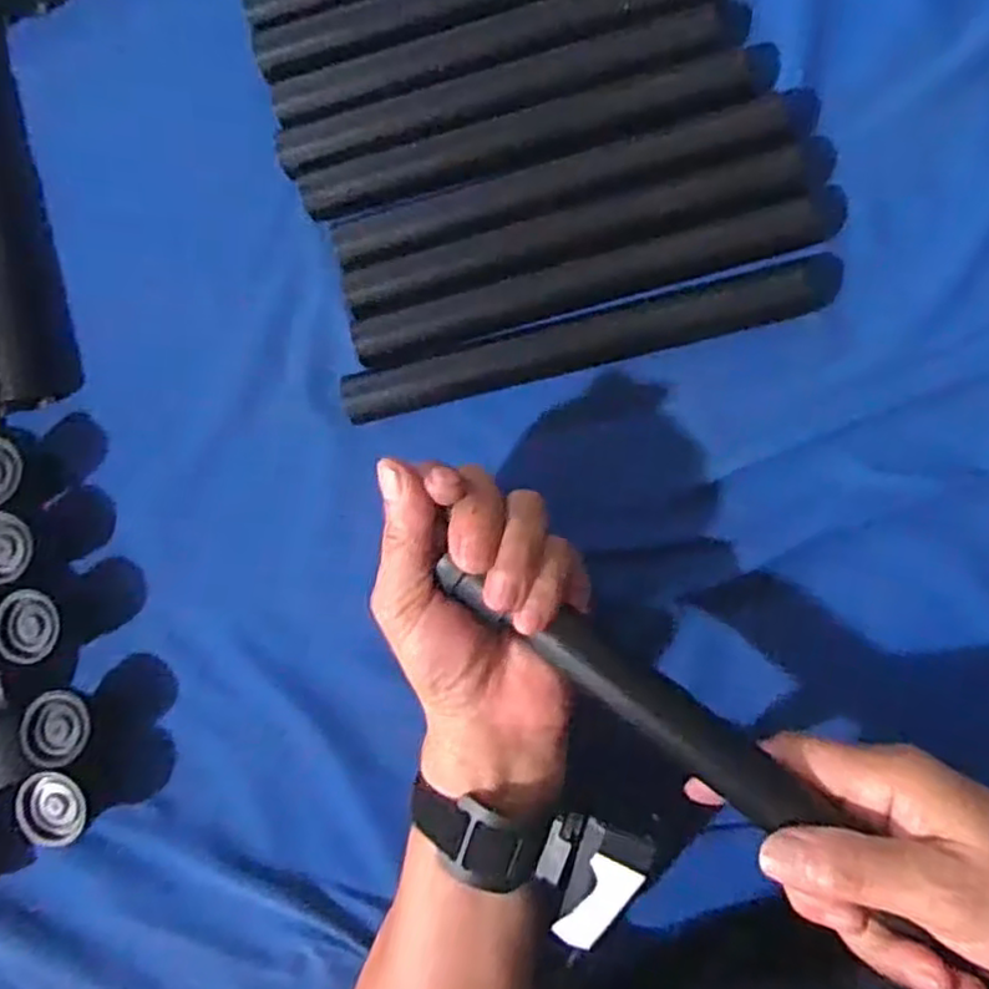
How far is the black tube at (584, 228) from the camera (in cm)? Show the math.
Opposite edges: (347, 299), (827, 160)
Actual span ≈ 23.8 cm
Apparent span = √((827 - 347)² + (299 - 160)²) = 500 px
Focal length ≈ 810 px
Distance from the camera = focal length · actual span / apparent span = 810 · 23.8 / 500 = 38.6 cm
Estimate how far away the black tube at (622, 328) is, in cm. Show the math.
Opposite edges: (343, 409), (842, 275)
Actual span ≈ 24.6 cm
Apparent span = √((842 - 343)² + (409 - 275)²) = 517 px
Distance from the camera = focal length · actual span / apparent span = 810 · 24.6 / 517 = 38.5 cm
